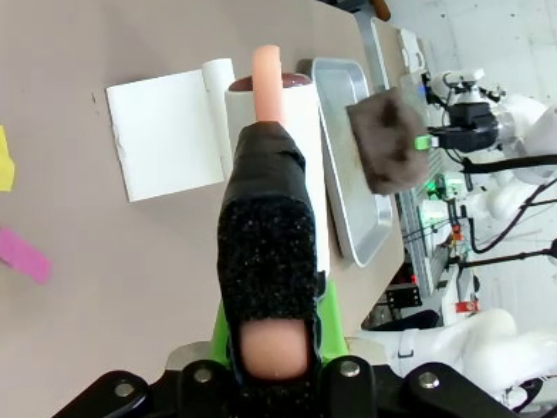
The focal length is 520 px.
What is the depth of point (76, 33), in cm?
42.2
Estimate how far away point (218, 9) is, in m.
0.634
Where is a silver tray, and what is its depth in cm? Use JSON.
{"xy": [364, 215], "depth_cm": 94.8}
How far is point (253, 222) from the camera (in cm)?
9.0
